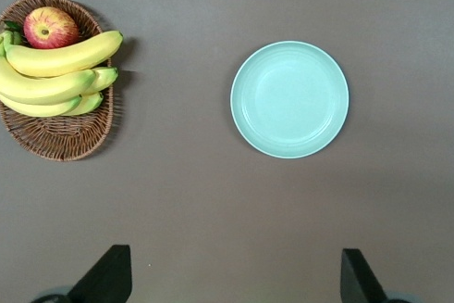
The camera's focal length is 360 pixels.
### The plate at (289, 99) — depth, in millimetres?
626 mm

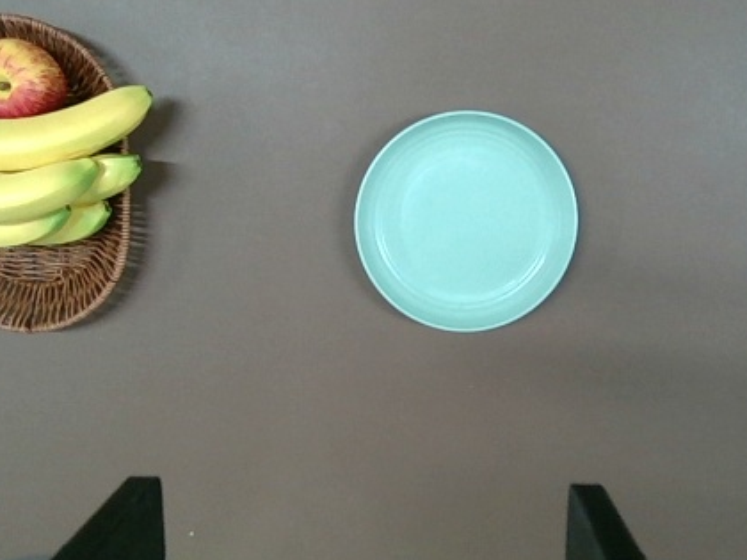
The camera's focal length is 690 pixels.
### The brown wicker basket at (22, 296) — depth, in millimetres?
645 mm

